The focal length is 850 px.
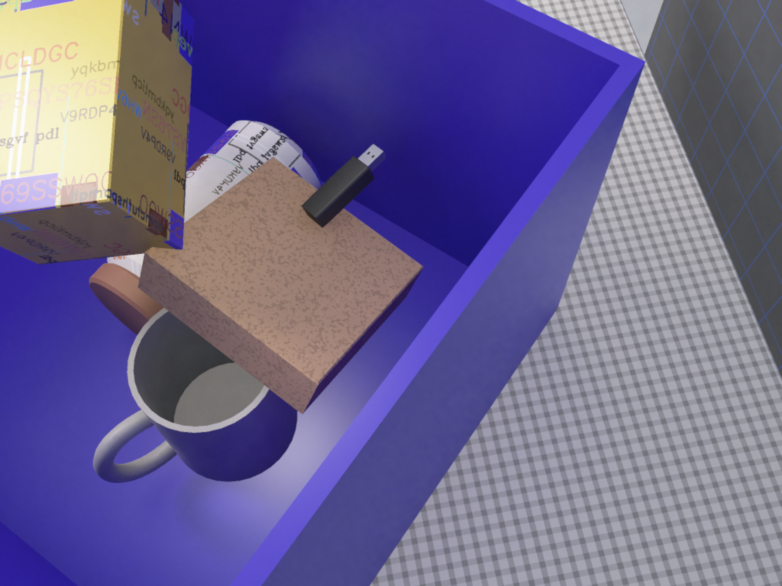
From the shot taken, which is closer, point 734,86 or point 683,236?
point 683,236

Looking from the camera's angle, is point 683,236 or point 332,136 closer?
point 332,136

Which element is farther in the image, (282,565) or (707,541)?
(707,541)

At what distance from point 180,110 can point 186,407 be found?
17.9 centimetres

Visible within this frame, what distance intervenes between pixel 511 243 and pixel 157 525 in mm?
283

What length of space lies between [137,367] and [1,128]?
5.17 inches

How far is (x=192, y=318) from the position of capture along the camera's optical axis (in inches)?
16.01

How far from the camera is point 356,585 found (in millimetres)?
413

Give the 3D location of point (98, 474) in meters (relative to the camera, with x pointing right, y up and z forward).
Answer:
(-0.148, -0.092, 0.430)

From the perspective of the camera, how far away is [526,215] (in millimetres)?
306

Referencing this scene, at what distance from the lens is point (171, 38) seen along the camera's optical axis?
410 mm

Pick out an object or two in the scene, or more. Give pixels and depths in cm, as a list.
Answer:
- mug [196, 398]: 50.1 cm

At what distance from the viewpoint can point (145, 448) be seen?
49.2 centimetres

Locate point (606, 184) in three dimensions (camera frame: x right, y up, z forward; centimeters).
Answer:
(14.7, 7.4, 57.7)

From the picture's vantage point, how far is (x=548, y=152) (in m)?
0.407

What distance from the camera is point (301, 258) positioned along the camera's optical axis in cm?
42.5

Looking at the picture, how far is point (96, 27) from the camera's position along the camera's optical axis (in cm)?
36.8

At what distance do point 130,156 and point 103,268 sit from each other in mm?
130
